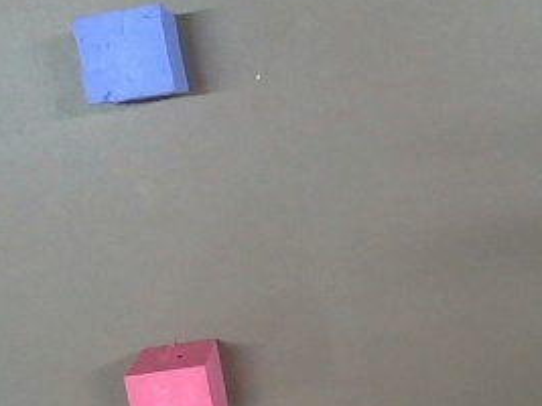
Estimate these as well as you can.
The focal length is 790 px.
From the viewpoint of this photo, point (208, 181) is 609 mm away.
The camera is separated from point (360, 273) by 611 mm.
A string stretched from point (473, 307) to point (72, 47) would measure 367 mm.
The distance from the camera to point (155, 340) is 629 mm.
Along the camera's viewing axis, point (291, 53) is 592 mm out.
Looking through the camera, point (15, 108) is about 610 mm away.
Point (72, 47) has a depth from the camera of 601 mm.
